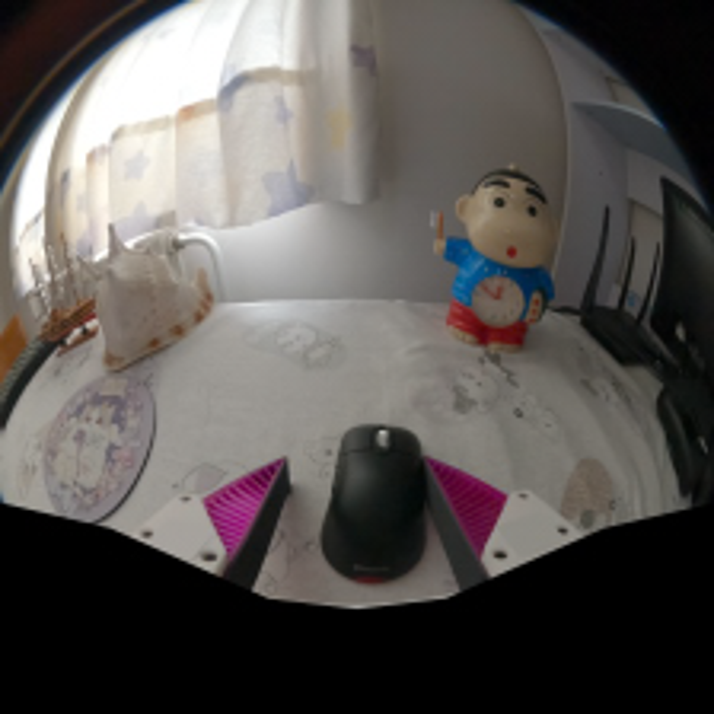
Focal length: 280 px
> I'd like the distance from the camera to the spot at pixel (278, 412). Round it. Reply in plain English.
The spot at pixel (278, 412) is at a depth of 0.25m.
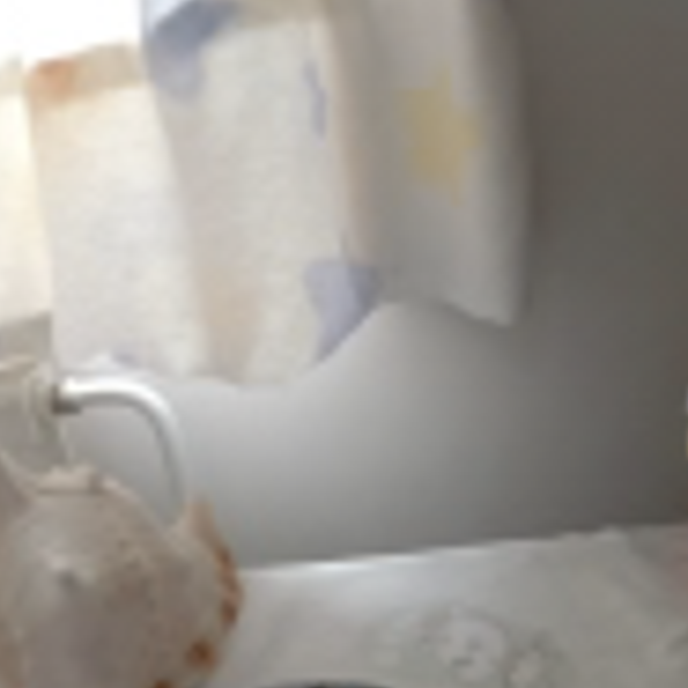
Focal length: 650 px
> I'd like the distance from the camera to the spot at pixel (166, 662). Round it. Reply in plain English.
The spot at pixel (166, 662) is at a depth of 0.36m.
